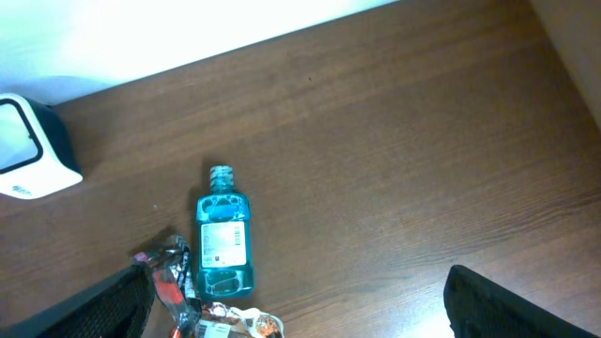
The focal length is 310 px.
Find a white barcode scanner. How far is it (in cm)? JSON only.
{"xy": [38, 164], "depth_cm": 39.2}
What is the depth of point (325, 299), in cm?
42.5
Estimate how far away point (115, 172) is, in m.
0.457
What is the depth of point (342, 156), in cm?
46.6
